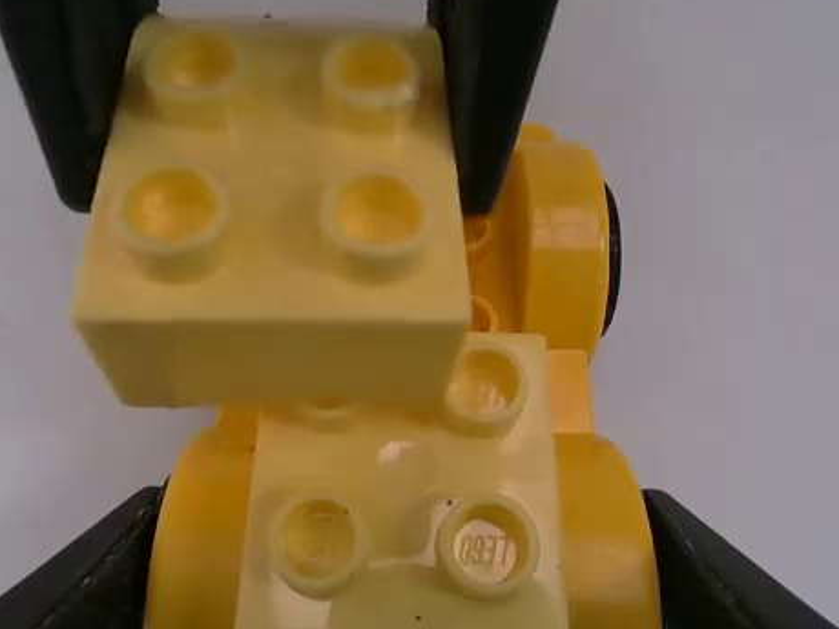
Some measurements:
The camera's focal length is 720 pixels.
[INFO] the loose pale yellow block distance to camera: 5.9 cm
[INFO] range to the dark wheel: 10.3 cm
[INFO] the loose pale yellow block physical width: 3.2 cm
